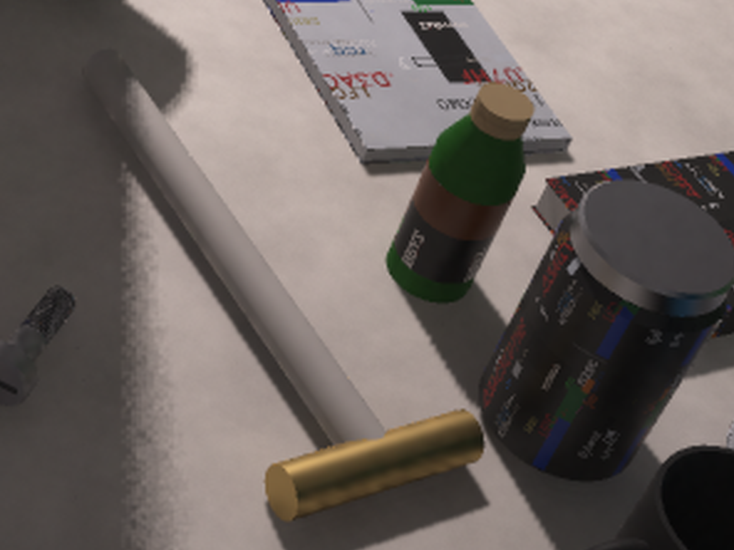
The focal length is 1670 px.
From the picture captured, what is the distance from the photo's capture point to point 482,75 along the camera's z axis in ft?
3.489

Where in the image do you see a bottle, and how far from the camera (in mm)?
(462, 196), 861 mm

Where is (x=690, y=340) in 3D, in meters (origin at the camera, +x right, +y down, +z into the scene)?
(0.149, 0.030, 0.779)

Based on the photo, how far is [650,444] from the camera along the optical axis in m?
0.883

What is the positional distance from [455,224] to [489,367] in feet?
0.256

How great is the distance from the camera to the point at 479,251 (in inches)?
35.12

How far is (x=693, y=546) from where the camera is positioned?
781 millimetres

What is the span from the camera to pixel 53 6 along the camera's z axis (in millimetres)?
998

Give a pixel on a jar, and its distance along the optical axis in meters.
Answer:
(608,330), 0.773 meters

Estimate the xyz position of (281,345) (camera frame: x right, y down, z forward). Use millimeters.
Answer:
(-42, 35, 824)

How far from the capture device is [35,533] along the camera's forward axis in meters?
0.722

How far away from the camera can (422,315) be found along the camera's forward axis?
0.900 m

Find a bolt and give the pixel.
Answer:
(16, 360)

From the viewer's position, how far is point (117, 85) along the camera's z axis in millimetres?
923

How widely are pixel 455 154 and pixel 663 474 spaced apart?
0.710 feet
